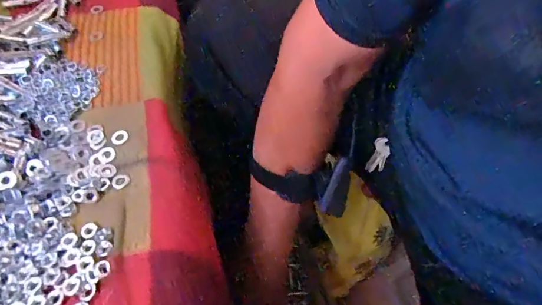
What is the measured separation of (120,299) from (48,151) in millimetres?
172

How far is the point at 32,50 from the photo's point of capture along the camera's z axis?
17.63 inches

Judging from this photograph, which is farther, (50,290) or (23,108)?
(23,108)

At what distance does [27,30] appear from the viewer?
0.467 meters

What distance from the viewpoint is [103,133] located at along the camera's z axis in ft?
1.285

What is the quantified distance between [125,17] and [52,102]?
0.154 m

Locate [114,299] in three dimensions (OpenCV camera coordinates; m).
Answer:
(-0.118, 0.111, 0.294)

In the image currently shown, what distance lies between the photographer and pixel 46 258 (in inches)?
12.24

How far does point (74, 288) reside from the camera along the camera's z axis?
0.296m

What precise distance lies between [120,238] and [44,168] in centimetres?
11.4

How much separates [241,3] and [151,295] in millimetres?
648

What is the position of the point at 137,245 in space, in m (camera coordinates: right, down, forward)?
(-0.107, 0.074, 0.313)

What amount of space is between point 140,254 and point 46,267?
74mm

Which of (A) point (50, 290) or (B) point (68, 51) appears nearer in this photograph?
(A) point (50, 290)

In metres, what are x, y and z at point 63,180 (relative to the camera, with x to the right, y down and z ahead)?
(-0.191, 0.026, 0.360)

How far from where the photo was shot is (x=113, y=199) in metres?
0.350

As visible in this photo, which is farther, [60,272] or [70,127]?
[70,127]

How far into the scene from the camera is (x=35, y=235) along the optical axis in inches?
12.58

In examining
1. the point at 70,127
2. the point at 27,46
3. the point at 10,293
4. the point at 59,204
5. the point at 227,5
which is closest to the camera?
the point at 10,293

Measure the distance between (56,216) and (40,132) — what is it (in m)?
0.101

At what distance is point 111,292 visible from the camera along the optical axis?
29.6 centimetres

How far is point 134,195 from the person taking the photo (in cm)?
35.5

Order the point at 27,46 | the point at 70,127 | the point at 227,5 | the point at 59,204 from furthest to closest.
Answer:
the point at 227,5 → the point at 27,46 → the point at 70,127 → the point at 59,204
